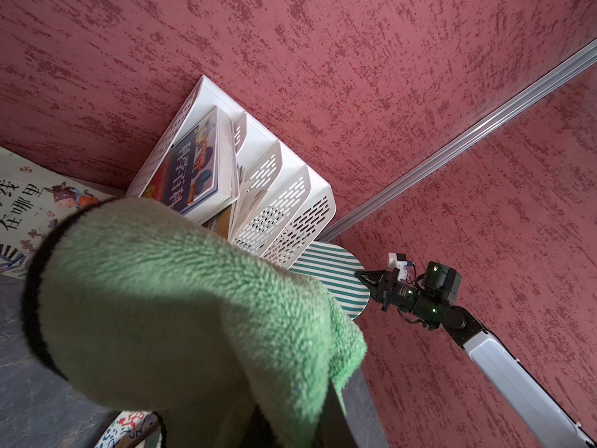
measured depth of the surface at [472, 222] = 74 cm.
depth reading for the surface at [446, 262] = 76 cm.
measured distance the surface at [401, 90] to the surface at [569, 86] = 50 cm.
